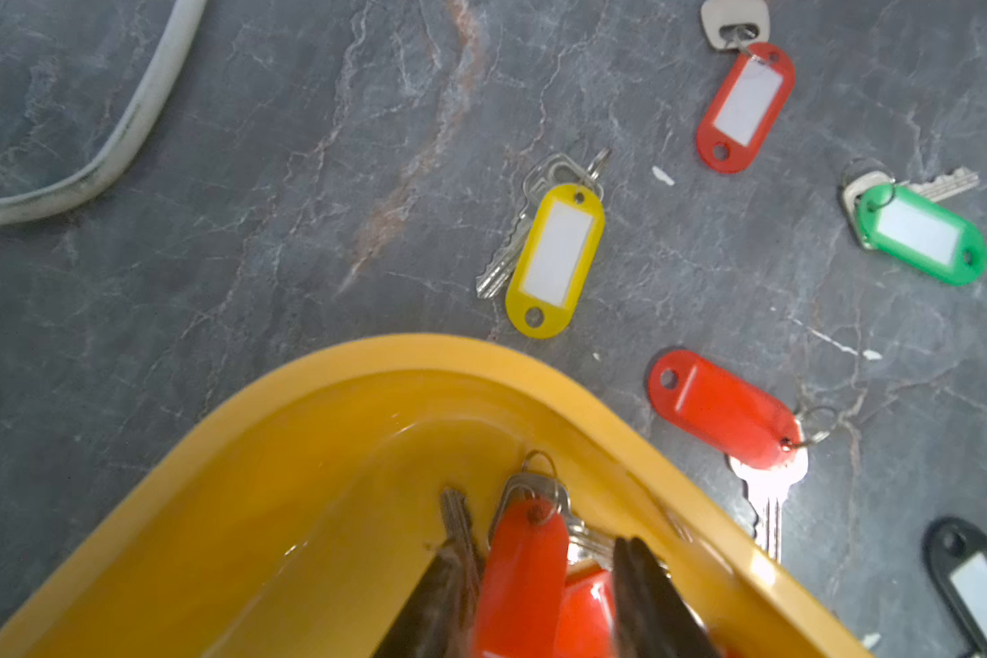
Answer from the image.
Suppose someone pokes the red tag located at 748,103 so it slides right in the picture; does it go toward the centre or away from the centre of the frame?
away from the centre

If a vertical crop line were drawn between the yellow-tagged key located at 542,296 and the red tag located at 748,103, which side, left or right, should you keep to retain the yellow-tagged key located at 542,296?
left

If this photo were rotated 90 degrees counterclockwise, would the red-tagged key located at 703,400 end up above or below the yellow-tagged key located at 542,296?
above

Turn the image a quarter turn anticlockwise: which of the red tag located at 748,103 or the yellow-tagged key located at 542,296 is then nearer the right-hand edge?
the yellow-tagged key

